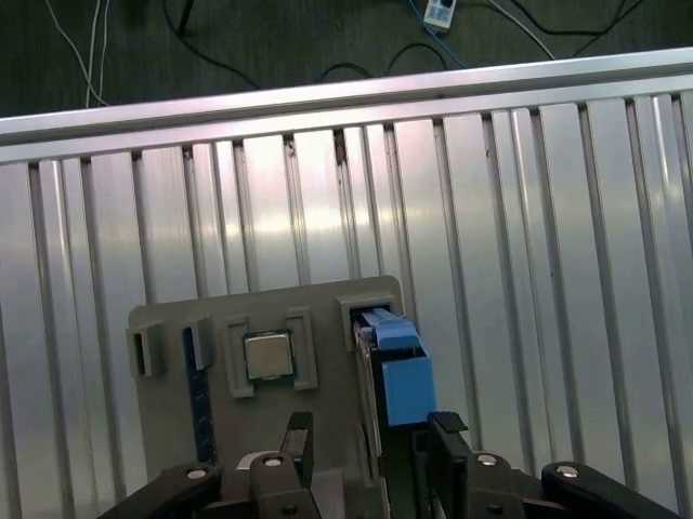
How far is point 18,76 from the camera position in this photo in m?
1.174

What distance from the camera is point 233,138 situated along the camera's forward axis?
0.338m

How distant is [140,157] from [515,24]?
124.1 cm

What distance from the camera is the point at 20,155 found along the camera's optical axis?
0.331 m

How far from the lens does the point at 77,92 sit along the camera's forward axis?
1.172 m

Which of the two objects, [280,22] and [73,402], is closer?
[73,402]

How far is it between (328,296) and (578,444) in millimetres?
232

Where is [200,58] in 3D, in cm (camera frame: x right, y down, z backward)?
(-39.4, -56.7, -117.3)

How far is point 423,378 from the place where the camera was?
0.580ft

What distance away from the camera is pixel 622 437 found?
0.341m

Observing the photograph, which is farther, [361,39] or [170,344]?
[361,39]

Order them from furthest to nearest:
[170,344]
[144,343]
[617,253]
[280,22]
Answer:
[280,22] > [617,253] > [170,344] > [144,343]

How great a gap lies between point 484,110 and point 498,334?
0.180 m

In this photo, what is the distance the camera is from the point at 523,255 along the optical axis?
1.120ft

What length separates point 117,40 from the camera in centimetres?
117.4

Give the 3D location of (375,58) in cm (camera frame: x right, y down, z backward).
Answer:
(8.7, -57.1, -118.6)

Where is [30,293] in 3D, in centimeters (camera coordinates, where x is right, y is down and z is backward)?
(-24.3, 2.3, -33.0)

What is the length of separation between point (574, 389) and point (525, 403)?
41 millimetres

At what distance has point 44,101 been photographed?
1173 mm

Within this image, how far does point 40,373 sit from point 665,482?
1.634ft

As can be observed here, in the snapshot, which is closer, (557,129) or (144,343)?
(144,343)

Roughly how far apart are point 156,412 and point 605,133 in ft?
1.368

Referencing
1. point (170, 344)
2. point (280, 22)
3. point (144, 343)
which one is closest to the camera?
point (144, 343)
